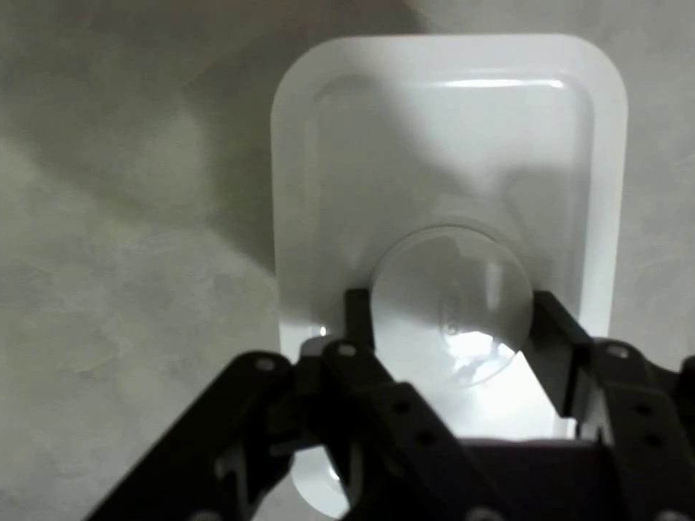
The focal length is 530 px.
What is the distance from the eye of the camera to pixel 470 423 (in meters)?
0.186

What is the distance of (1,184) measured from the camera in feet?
1.073

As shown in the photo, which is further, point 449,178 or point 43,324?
point 43,324

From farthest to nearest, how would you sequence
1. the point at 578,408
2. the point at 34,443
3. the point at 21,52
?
the point at 34,443, the point at 21,52, the point at 578,408

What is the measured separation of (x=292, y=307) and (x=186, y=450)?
8.8cm

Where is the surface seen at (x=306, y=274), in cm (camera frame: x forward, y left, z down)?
(17.5, 1.3, 0.5)

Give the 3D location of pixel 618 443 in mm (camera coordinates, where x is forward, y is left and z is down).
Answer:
(86, -44, 30)

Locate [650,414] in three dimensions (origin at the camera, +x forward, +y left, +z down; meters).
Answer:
(0.093, -0.054, 0.028)

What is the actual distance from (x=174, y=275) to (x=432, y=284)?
0.724 feet

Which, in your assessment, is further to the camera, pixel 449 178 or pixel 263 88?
pixel 263 88

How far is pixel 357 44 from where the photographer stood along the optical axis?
0.515ft

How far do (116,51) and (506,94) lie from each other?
0.242 metres

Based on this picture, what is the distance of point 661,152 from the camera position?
318mm

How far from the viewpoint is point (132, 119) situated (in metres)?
0.316

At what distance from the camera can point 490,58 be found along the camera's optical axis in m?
0.157

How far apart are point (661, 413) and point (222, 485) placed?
7.8cm

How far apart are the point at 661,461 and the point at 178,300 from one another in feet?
1.010

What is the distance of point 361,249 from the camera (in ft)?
0.574

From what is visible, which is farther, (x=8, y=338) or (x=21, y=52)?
(x=8, y=338)

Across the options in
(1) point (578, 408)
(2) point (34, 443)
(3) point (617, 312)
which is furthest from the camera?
(2) point (34, 443)

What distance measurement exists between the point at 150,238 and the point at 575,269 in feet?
0.839

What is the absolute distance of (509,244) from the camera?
173 mm

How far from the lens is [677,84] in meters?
0.308
